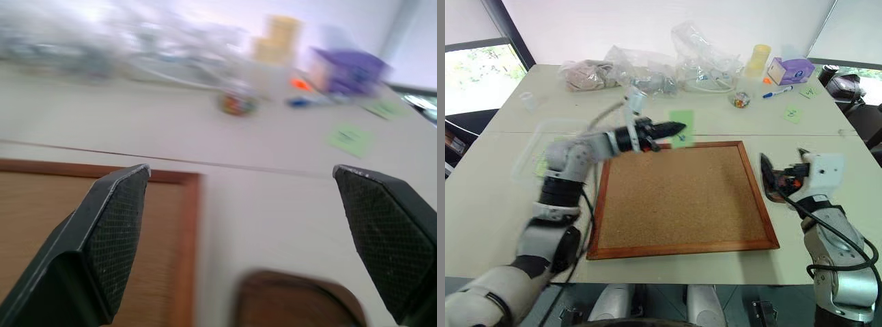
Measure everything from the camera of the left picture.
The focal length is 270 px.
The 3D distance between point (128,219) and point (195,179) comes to 7.9 inches.
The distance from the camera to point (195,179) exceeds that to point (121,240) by 8.2 inches.
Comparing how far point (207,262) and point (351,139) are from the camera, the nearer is point (207,262).
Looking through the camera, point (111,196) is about 2.7 inches away.
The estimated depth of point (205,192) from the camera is 10.8 inches.
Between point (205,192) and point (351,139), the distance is 9.9 inches.
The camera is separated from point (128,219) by 3.1 inches.
